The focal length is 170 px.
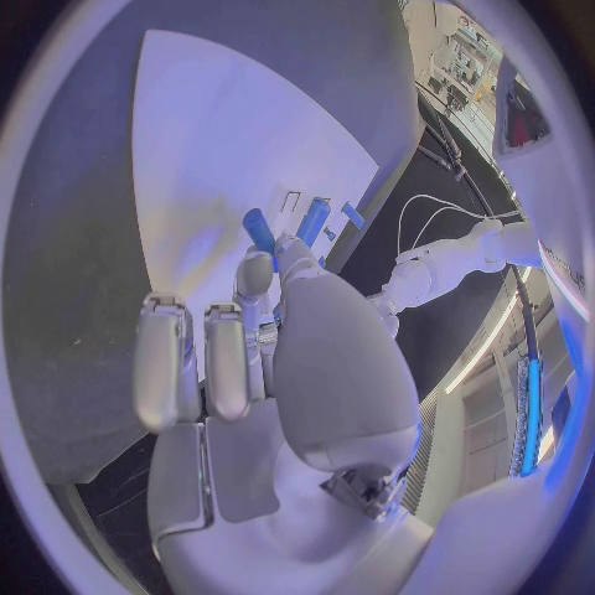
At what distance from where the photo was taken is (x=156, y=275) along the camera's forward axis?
100 millimetres

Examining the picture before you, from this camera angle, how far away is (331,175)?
0.627ft

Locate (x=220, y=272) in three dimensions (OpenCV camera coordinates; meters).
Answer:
(-0.071, -0.020, 0.158)

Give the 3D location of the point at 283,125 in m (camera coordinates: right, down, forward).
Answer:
(-0.006, -0.102, 0.100)

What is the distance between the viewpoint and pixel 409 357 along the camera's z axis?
915 millimetres

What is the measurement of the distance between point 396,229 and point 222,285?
764 mm

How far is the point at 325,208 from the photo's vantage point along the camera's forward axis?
175 millimetres

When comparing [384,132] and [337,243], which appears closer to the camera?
[384,132]

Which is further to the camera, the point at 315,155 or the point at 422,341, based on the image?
the point at 422,341

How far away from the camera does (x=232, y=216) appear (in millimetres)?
126

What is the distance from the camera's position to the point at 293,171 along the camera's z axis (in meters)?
0.14

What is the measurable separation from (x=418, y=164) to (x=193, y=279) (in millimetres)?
845

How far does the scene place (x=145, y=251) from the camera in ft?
0.27

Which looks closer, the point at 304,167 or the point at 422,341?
the point at 304,167

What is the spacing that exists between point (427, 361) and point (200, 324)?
4.086ft

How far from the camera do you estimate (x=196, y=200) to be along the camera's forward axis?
0.303ft

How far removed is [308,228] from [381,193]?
461mm

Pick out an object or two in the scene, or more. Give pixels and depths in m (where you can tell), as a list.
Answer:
- bar (311, 222): 0.181 m
- small blue cylinder (258, 228)
